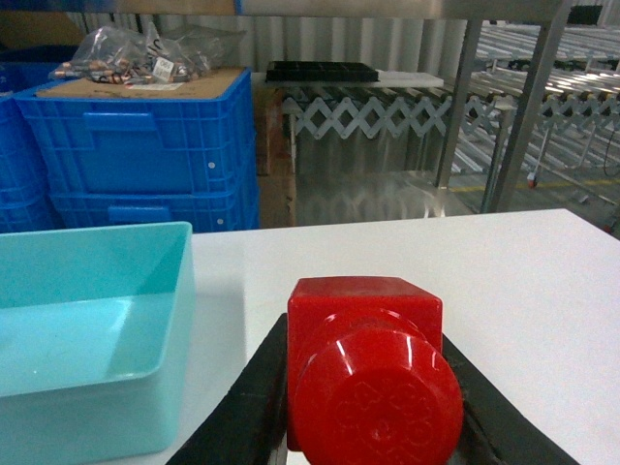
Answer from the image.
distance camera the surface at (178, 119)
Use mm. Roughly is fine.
608

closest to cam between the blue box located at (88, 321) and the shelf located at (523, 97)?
blue box

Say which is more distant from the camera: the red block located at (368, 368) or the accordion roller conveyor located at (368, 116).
accordion roller conveyor

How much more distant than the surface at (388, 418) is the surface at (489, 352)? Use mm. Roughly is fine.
384

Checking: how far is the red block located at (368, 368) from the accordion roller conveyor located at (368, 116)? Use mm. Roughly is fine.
1669

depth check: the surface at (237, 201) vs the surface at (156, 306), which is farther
surface at (237, 201)

